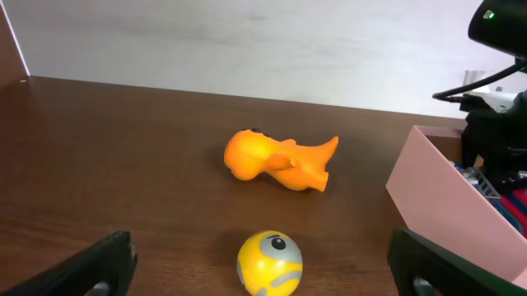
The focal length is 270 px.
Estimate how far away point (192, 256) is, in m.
0.27
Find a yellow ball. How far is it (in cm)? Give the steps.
Location: (271, 263)
Edges: (237, 263), (302, 263)
Apparent size = 302 - 237 = 65 px
True size ≈ 5.6 cm
Depth = focal length * true size / apparent size = 270 * 5.6 / 65 = 23.3 cm
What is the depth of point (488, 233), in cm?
21.3
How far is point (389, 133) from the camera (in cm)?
52.6
